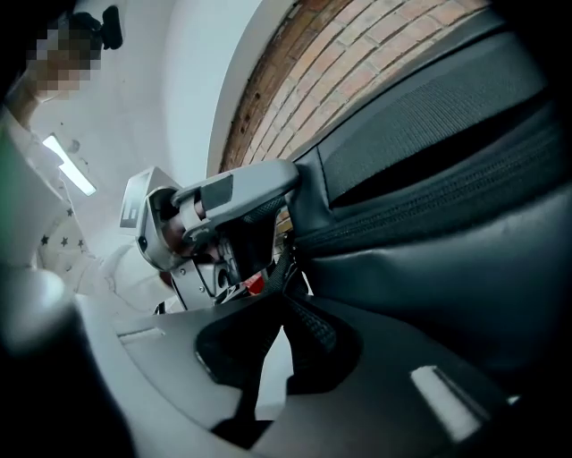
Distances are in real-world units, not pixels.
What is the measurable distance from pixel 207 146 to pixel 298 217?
0.767 metres

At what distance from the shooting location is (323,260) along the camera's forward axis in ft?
0.357

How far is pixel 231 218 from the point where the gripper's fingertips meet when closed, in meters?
0.069

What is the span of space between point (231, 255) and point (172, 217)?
0.070 metres

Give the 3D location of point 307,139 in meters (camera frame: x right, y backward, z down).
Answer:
(0.068, -0.405, -0.290)

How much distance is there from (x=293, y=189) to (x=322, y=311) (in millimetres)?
90

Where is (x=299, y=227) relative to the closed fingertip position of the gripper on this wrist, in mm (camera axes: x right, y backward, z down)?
(19, -12, -52)

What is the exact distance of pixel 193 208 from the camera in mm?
92

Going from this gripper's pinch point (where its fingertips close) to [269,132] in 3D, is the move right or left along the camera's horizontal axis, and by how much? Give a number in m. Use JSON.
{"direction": "left", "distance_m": 0.064}

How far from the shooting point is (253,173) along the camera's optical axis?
8.9 centimetres

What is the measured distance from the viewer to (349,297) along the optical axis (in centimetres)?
9.6

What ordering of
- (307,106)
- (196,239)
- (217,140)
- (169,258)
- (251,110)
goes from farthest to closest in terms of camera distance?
(217,140) > (251,110) > (307,106) > (196,239) > (169,258)

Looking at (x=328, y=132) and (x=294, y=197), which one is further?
(x=294, y=197)

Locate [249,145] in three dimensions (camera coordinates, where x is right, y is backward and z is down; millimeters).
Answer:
(-182, -597, -402)

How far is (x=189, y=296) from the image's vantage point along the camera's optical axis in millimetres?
95

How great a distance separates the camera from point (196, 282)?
9.6 cm

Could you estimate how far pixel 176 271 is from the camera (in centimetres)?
9.3

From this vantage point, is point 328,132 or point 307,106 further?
point 307,106

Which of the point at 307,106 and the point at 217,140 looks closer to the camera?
the point at 307,106

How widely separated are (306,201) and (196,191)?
0.274 ft

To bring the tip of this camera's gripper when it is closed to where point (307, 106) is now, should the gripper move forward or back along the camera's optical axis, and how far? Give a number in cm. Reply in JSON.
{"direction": "forward", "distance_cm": 23.5}

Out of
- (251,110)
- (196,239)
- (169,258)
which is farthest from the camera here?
(251,110)

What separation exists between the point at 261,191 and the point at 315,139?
2.26 inches

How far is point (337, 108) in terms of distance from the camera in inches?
11.54

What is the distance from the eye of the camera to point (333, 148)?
7.7 cm

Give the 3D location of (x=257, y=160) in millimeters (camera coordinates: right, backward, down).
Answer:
(-141, -616, -324)

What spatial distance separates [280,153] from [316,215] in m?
0.508
